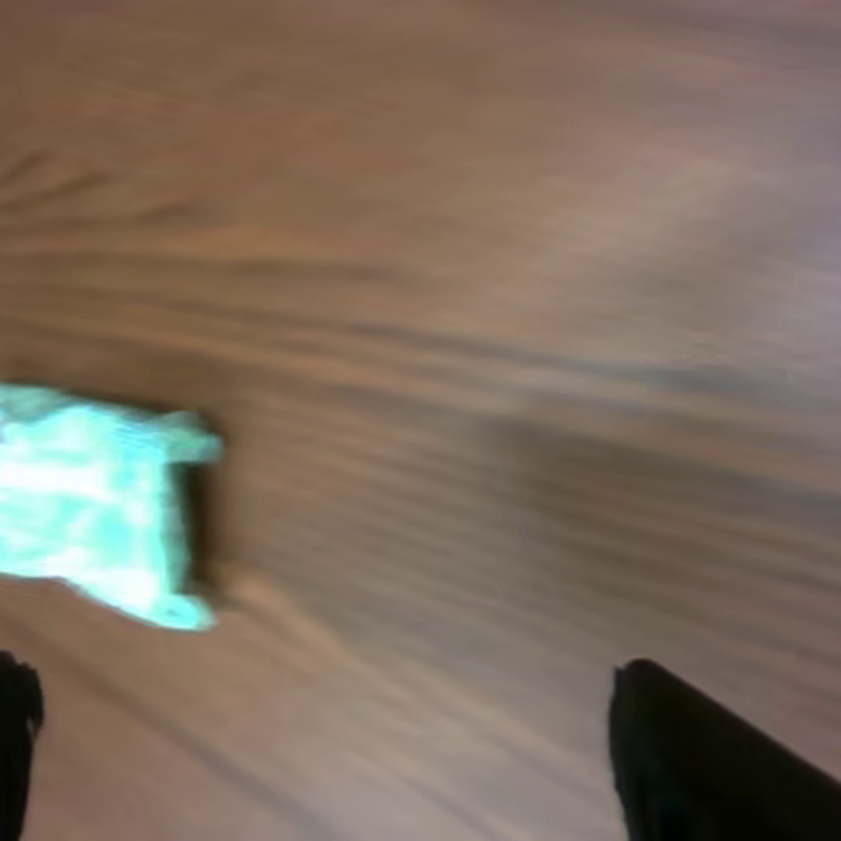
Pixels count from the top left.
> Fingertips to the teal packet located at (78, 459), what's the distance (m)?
0.202 meters
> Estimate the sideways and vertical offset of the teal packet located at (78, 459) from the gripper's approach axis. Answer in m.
left 0.095 meters / down 0.056 meters
